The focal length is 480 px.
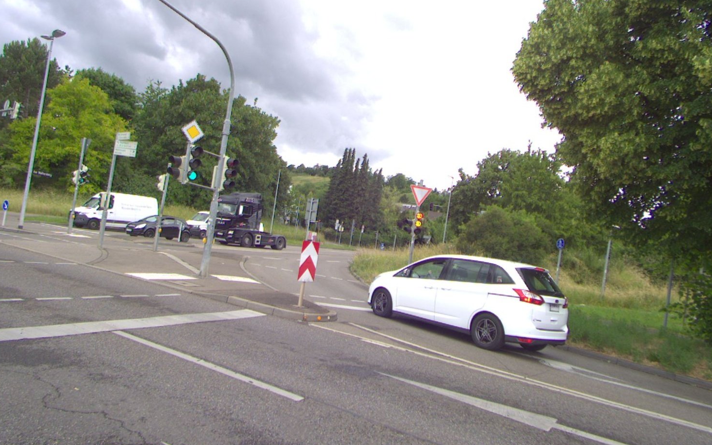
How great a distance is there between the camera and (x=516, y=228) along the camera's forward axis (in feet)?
89.7

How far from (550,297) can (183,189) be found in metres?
51.3

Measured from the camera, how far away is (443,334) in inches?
385

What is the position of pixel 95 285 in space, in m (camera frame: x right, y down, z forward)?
(-4.97, 1.16, 8.88)

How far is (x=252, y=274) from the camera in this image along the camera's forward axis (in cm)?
1539

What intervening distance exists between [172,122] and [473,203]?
3691cm

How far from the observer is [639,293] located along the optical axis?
25164 millimetres

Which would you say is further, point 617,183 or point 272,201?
point 272,201

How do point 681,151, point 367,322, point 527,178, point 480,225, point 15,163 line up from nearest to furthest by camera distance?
point 367,322 < point 681,151 < point 480,225 < point 527,178 < point 15,163

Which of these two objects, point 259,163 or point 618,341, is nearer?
point 618,341

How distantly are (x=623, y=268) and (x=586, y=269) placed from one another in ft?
11.6

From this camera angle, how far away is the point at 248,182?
62.1 meters

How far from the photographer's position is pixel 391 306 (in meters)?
10.6

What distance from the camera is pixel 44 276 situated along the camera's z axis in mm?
9010

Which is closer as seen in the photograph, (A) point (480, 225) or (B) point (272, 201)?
(A) point (480, 225)

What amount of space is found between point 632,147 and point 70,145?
1910 inches

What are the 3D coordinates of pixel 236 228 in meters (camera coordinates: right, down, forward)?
(-8.22, 0.40, 32.49)

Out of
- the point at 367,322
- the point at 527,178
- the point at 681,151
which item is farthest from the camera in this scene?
the point at 527,178

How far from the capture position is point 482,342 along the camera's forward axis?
866cm

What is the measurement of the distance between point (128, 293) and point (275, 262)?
14.0m

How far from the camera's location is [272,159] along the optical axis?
213 ft

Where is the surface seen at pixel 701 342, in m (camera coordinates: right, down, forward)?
(7.70, 2.59, 10.92)

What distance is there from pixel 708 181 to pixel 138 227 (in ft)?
85.3
